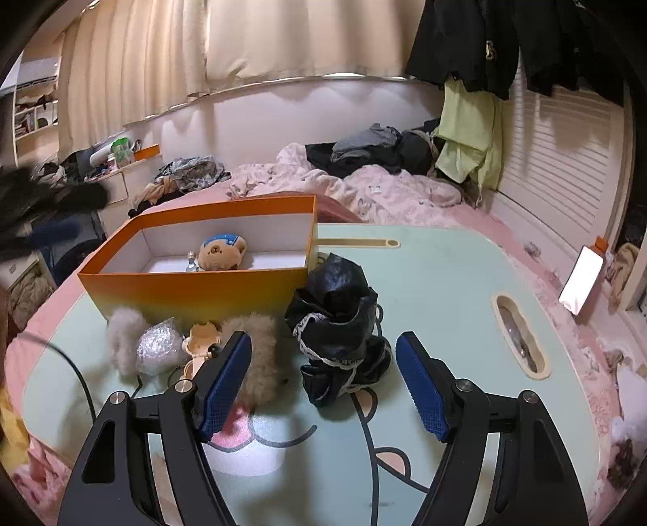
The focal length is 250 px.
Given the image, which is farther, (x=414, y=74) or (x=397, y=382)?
(x=414, y=74)

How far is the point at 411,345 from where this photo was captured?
0.310 feet

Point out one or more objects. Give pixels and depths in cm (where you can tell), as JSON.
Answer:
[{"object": "black crumpled bag", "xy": [339, 323], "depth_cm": 12.9}, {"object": "lit phone", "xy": [580, 283]}, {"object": "tan fur ball", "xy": [259, 356], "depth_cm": 14.2}, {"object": "pale green table", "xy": [436, 275], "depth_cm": 23.9}, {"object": "rumpled blanket", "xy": [364, 186]}]

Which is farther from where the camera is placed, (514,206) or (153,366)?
(514,206)

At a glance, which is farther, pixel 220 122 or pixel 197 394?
pixel 220 122

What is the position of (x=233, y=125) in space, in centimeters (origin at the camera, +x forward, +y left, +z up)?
(121.4, 51.8, 85.7)

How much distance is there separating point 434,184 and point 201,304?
104.2cm

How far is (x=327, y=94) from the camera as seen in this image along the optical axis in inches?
43.69

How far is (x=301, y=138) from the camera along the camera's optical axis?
125.7 cm

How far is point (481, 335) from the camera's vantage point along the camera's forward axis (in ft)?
0.569

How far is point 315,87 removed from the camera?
1.087m

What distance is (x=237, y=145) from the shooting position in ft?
4.205

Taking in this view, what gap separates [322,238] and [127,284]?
0.222m

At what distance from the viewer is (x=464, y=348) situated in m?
0.167

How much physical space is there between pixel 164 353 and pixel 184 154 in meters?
1.597

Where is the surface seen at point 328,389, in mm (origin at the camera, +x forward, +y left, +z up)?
(131, -4, -67)

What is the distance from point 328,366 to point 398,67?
1454 mm

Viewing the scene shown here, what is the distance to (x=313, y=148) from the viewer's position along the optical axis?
1022 millimetres
